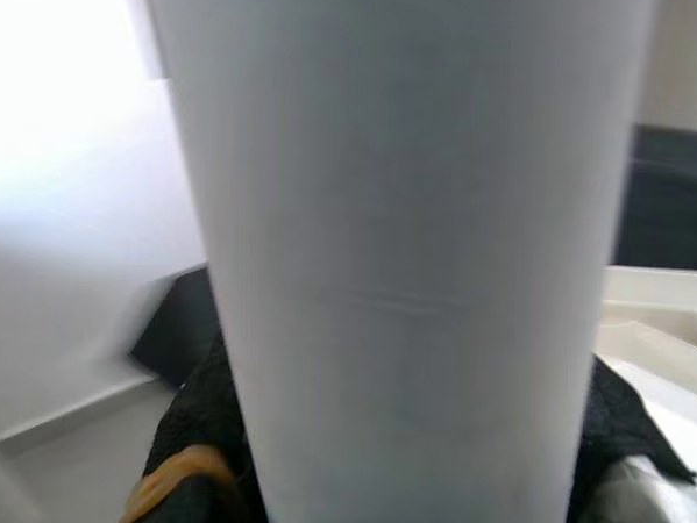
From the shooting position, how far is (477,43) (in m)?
0.042

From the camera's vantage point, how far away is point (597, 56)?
44mm

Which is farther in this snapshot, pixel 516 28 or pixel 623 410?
pixel 623 410

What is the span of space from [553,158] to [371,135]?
1.9 centimetres

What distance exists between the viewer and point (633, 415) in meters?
0.064

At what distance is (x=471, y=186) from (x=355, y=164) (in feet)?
0.038

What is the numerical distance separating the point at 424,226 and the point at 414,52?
0.016 metres

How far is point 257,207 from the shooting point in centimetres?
5.0

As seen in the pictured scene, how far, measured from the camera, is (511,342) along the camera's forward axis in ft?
0.178

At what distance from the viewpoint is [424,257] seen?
48 millimetres

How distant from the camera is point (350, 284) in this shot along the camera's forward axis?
0.164ft

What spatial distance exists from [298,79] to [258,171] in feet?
0.034

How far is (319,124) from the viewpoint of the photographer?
0.044 meters

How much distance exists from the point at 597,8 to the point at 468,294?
2.9cm

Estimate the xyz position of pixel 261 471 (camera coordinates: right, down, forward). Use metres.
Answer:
(-0.011, 0.027, 0.061)

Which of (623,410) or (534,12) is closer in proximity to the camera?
(534,12)

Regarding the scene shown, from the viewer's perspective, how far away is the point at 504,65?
0.141 ft

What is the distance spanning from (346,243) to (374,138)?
0.43 inches

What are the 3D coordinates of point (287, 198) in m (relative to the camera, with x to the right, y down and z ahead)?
(-0.006, -0.007, 0.048)

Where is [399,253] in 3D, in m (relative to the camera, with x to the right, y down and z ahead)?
(0.005, -0.001, 0.048)
